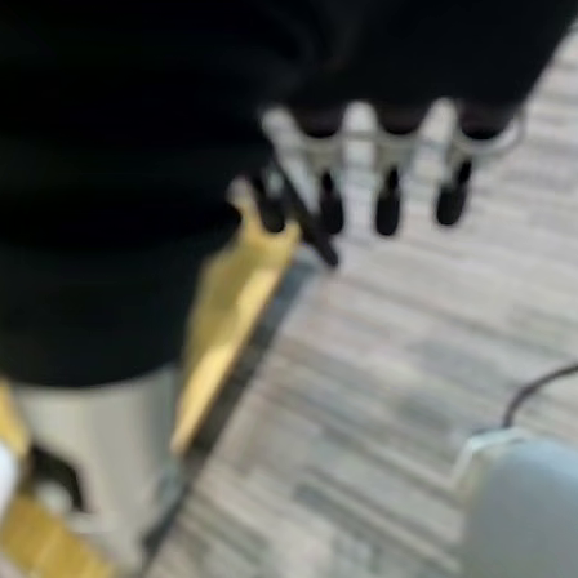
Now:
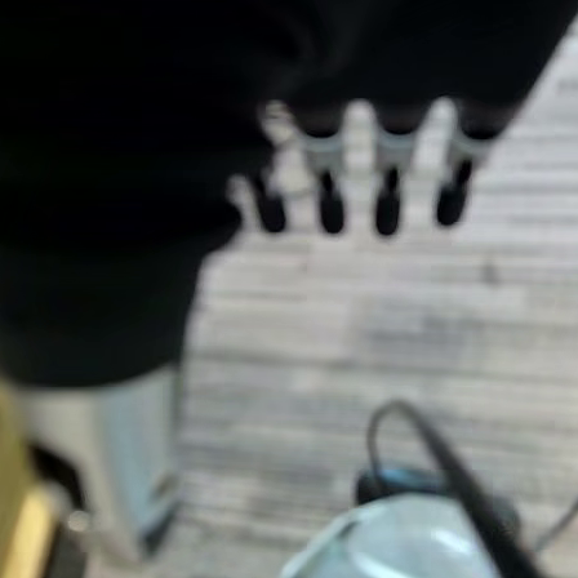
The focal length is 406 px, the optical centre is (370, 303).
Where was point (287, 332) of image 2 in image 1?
[439, 283]
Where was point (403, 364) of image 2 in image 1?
[551, 346]
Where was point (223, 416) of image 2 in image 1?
[364, 341]
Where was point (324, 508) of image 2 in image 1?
[439, 452]
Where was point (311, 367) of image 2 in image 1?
[456, 321]
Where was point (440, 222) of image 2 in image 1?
on the gripper
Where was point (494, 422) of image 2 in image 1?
out of view
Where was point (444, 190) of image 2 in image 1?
on the gripper
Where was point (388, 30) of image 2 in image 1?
on the gripper
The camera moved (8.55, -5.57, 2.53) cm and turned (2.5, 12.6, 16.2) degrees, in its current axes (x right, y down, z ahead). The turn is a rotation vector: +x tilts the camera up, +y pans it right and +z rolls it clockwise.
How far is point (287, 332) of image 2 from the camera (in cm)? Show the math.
In image 1: (439, 283)
Lens distortion: small
Without the rotation = (439, 283) rotated by (-2.5, -12.6, -16.2) degrees = (344, 295)
Shift in x = 344 − 287 = 57 px
Pixels from centre = 344 − 370 = -26 px
Depth = (focal length × move right − pixels from centre × move ahead) ÷ shift = (406 × 8.55 − (-26) × 2.53) ÷ 57 = (3471.3 − (-65.78)) ÷ 57 = 3537.08 ÷ 57 = 62.1 cm
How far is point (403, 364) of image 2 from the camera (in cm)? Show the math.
In image 1: (551, 346)
Lens distortion: small
Without the rotation = (551, 346) rotated by (-2.5, -12.6, -16.2) degrees = (460, 323)
Shift in x = 460 − 403 = 57 px
Pixels from centre = 460 − 370 = 90 px
Depth = (focal length × move right − pixels from centre × move ahead) ÷ shift = (406 × 8.55 − 90 × 2.53) ÷ 57 = (3471.3 − 227.7) ÷ 57 = 3243.6 ÷ 57 = 56.9 cm
